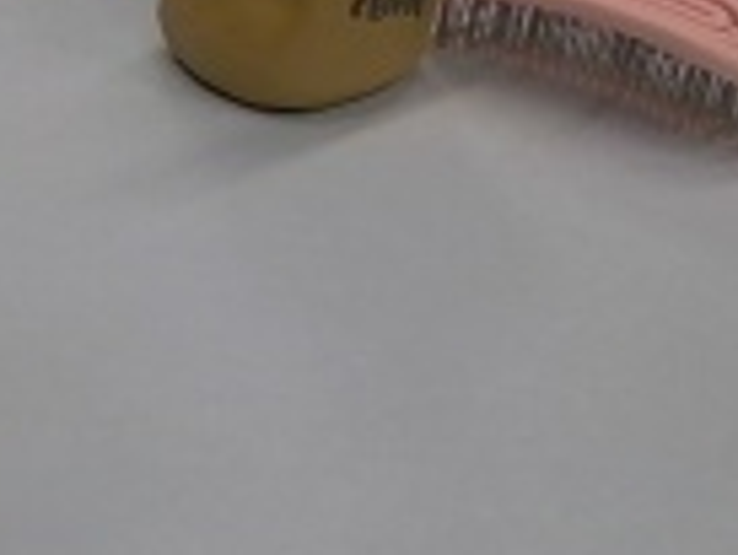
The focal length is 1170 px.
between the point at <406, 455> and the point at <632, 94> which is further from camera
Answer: Comparing the point at <632, 94> and the point at <406, 455>, the more distant object is the point at <632, 94>.
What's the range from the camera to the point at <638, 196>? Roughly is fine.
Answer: The camera is separated from the point at <638, 196> by 343mm.
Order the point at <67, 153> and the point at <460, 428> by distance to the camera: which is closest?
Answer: Between the point at <67, 153> and the point at <460, 428>, the one closer to the camera is the point at <460, 428>.
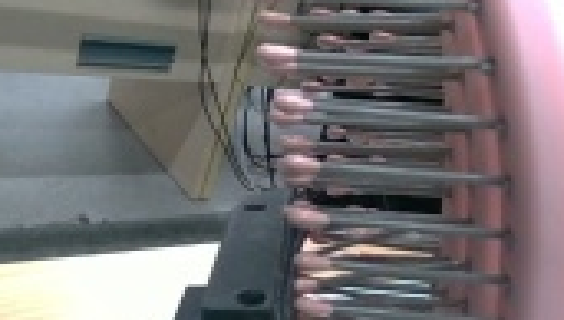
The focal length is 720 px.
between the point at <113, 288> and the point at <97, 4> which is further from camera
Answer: Comparing the point at <97, 4> and the point at <113, 288>, the more distant object is the point at <97, 4>.
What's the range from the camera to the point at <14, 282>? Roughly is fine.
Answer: The camera is separated from the point at <14, 282> by 478mm.
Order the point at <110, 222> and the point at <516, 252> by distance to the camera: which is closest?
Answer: Between the point at <110, 222> and the point at <516, 252>, the one closer to the camera is the point at <516, 252>.
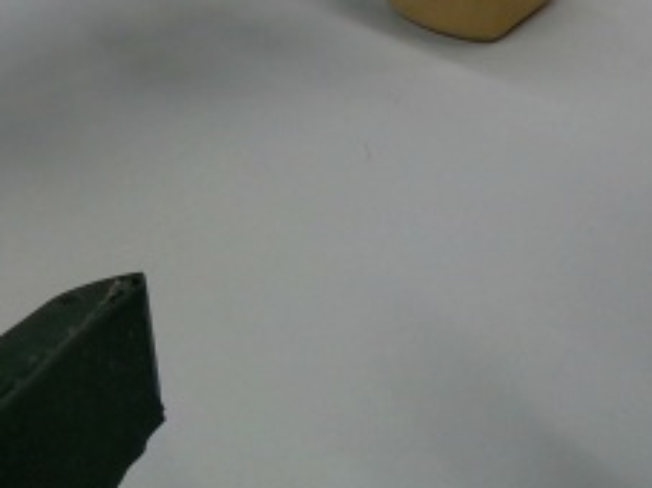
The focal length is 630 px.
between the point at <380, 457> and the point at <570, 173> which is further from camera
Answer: Comparing the point at <570, 173> and the point at <380, 457>, the more distant object is the point at <570, 173>.
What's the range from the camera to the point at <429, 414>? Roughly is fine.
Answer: The camera is separated from the point at <429, 414> by 161mm.
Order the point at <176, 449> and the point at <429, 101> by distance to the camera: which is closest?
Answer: Between the point at <176, 449> and the point at <429, 101>, the one closer to the camera is the point at <176, 449>.
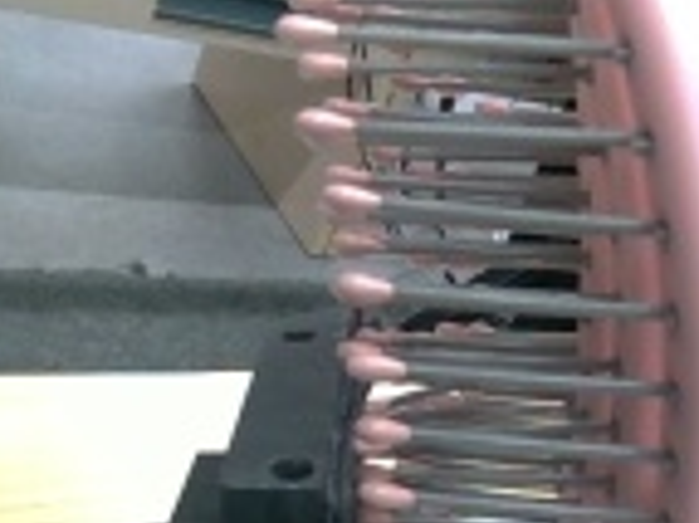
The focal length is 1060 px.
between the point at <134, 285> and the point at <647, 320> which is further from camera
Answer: Comparing the point at <647, 320> and the point at <134, 285>, the more distant object is the point at <134, 285>.
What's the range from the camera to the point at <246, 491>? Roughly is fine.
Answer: The camera is separated from the point at <246, 491> by 79mm.
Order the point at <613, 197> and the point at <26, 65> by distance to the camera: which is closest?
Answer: Between the point at <613, 197> and the point at <26, 65>, the one closer to the camera is the point at <613, 197>.
